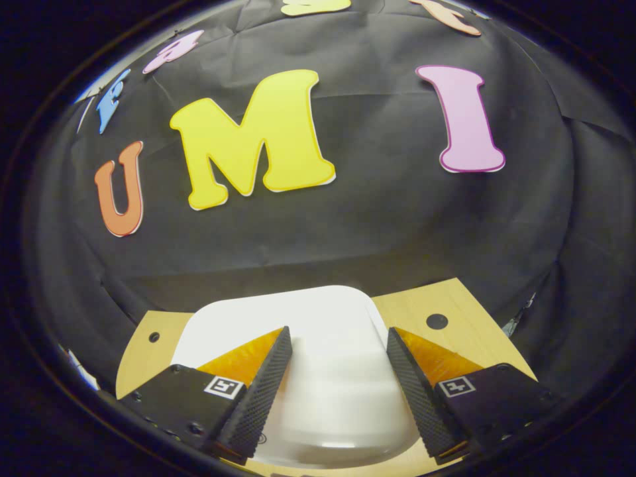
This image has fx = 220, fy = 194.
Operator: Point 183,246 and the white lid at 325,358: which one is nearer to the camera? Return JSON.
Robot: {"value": "white lid at 325,358"}
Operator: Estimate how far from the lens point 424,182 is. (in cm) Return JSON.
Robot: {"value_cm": 36.7}
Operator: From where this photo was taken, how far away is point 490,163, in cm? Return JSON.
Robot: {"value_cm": 29.8}
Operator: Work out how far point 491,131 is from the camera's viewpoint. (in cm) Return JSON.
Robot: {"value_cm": 27.0}
